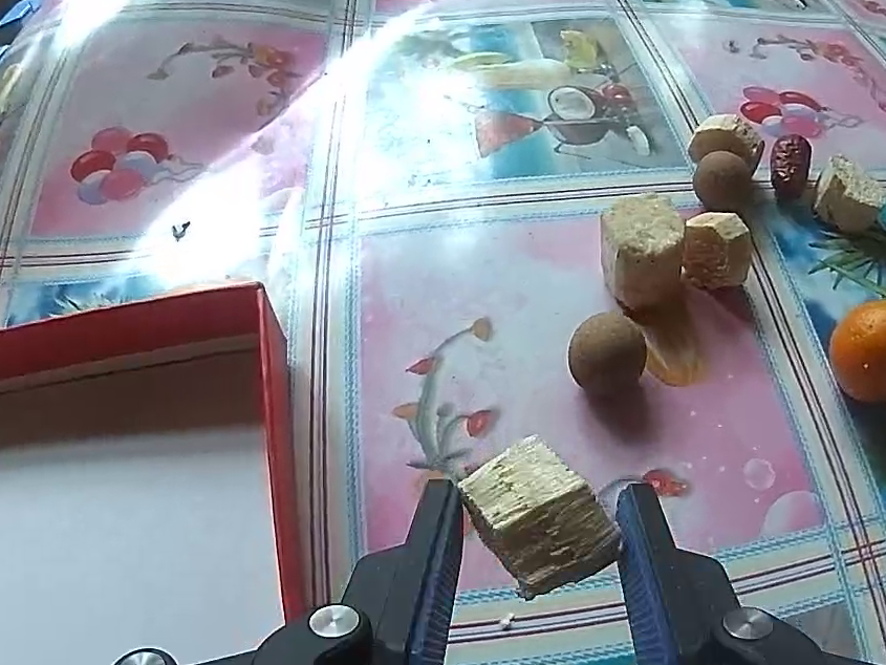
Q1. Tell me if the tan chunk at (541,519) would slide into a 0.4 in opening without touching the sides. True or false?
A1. false

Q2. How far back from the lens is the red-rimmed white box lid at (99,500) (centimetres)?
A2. approx. 15.6 cm

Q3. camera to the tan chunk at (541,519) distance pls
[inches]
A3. approx. 4.3 in

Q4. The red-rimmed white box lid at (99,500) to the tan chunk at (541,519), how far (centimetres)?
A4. approx. 14.0 cm

